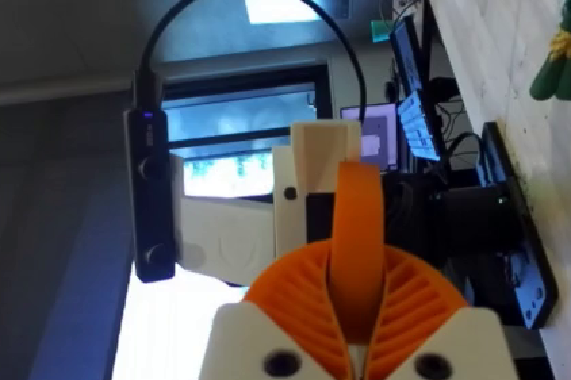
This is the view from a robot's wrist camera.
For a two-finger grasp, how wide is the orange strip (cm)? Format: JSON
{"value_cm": 1.6}
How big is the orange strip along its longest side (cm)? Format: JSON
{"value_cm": 6.0}
